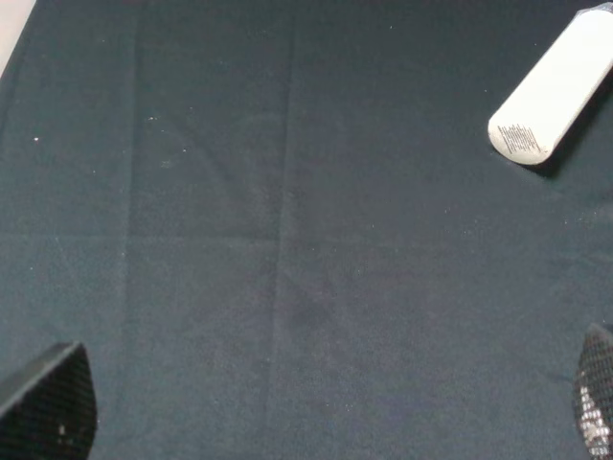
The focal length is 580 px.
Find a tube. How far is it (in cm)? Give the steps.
Pixel: (556, 90)
Edge pixels: (538, 63), (586, 103)
Size in pixels = sqrt((586 - 538)**2 + (103 - 63)**2) = 62 px
True size ~ 4.8 cm
Depth = focal length * true size / size in pixels = 580 * 4.8 / 62 = 44.9 cm
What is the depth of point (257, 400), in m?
0.346
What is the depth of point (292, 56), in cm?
50.4
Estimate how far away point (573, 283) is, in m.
0.397
